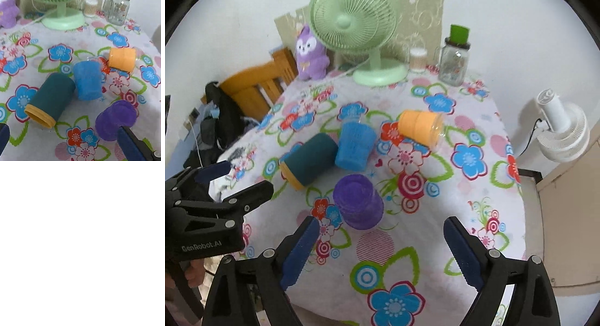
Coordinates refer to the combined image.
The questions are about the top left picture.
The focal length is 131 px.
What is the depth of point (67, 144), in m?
0.248
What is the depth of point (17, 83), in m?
0.325
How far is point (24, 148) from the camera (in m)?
0.242
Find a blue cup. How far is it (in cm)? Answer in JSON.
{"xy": [88, 80], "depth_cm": 26.3}
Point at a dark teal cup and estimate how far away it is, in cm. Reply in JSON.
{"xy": [51, 98], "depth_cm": 24.4}
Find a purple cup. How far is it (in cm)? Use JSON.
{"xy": [115, 119], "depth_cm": 19.6}
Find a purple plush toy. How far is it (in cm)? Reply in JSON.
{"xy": [1, 2], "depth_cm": 37.2}
